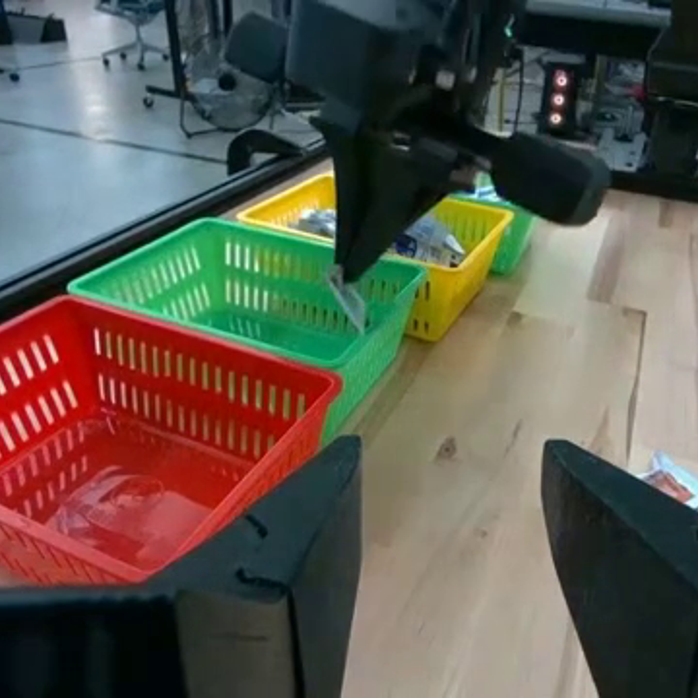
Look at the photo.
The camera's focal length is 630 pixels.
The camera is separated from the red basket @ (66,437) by three hundred ten millimetres.
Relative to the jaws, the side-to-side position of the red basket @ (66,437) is one hundred seventy-seven millimetres left.
